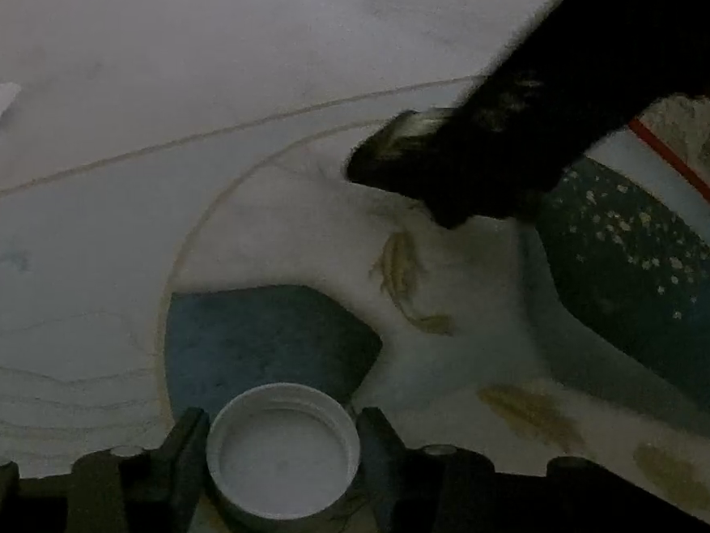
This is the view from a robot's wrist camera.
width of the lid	0.038m
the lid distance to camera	0.147m
